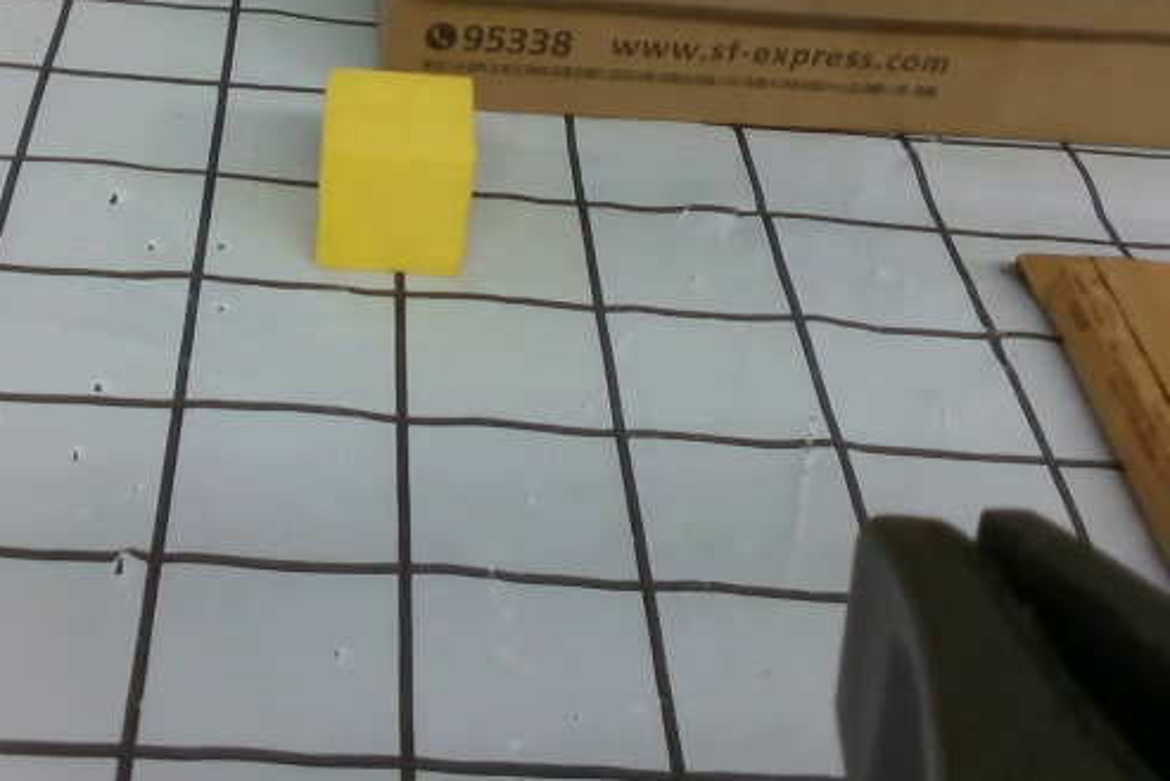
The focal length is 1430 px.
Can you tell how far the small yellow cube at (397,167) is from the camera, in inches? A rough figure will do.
I'd estimate 13 in.
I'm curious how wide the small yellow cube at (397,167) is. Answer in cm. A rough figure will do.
Something like 4 cm.
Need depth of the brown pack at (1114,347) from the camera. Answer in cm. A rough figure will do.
Looks like 34 cm.
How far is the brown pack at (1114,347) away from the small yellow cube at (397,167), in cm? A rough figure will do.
They're about 17 cm apart.
